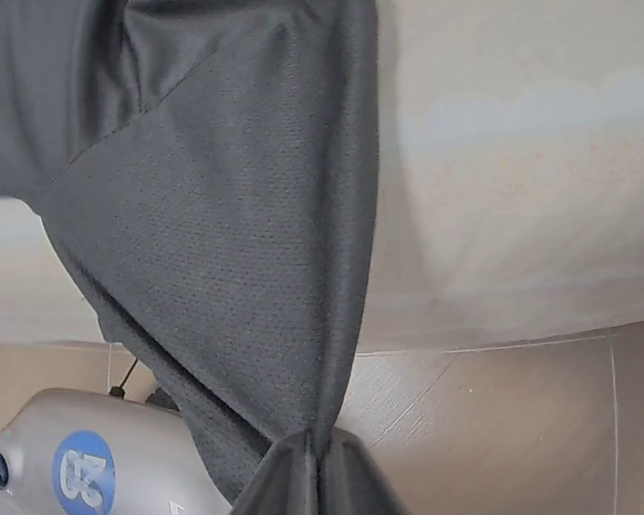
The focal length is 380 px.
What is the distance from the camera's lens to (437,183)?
0.388ft

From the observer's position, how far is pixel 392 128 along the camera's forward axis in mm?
118

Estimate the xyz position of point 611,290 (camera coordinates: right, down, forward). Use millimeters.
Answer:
(125, 16, 144)

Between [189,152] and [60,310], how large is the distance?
0.150 m

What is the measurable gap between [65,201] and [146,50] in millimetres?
76

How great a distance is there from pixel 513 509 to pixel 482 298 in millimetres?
450

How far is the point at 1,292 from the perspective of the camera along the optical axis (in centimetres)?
20.5

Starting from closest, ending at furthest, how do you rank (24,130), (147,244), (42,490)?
(147,244) → (24,130) → (42,490)

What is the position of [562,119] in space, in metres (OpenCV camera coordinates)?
(0.075, -0.042, 0.104)

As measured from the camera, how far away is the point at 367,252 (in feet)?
0.374

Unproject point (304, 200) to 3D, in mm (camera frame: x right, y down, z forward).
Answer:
(-5, -17, 117)

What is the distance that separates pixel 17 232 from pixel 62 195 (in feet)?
0.172

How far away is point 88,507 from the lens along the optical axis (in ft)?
1.001

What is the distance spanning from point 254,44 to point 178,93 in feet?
0.118

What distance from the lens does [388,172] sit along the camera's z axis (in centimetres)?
12.0

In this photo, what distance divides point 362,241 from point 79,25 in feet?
0.580

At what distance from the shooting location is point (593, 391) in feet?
1.395

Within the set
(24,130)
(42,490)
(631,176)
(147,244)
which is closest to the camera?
(631,176)

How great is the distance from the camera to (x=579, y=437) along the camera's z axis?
0.418 m

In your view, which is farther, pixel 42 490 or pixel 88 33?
pixel 42 490

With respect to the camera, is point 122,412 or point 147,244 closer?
point 147,244

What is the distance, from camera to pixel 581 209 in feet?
0.367
